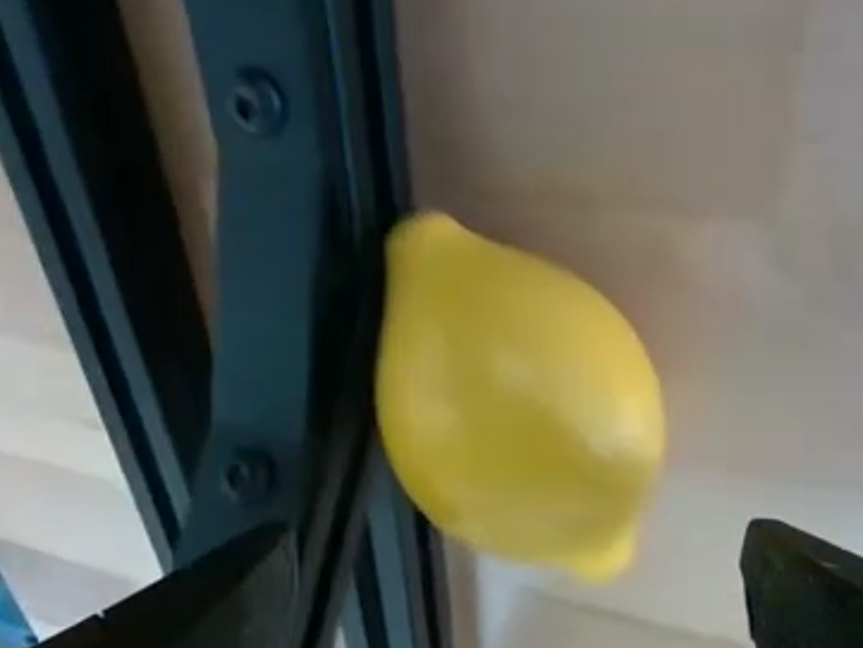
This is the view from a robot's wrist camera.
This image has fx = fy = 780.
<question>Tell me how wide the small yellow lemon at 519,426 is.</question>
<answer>4.4 cm.</answer>
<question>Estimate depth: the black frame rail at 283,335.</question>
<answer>10.6 cm.</answer>
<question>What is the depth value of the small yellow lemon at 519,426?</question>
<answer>10.4 cm.</answer>
